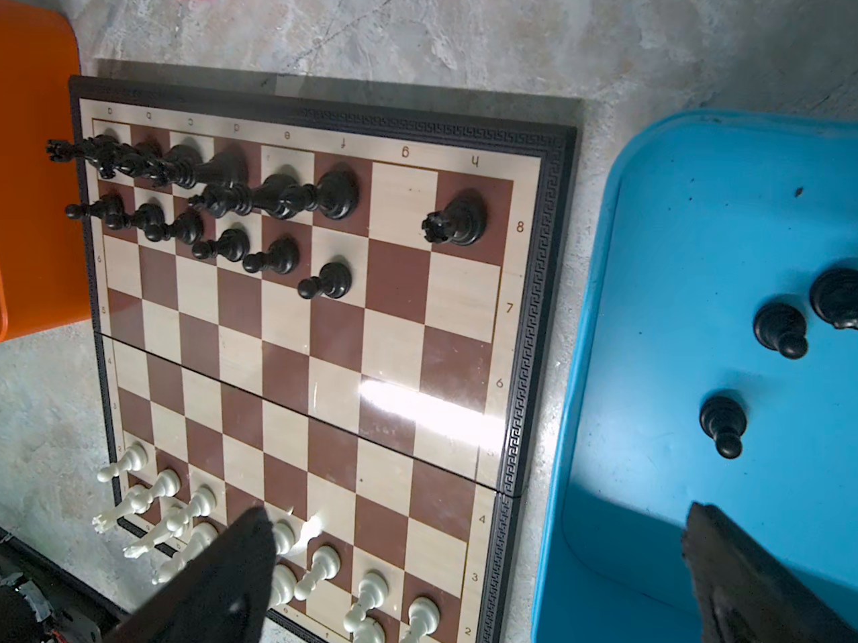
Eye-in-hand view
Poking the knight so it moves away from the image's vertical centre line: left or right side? left
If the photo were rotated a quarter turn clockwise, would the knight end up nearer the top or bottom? bottom
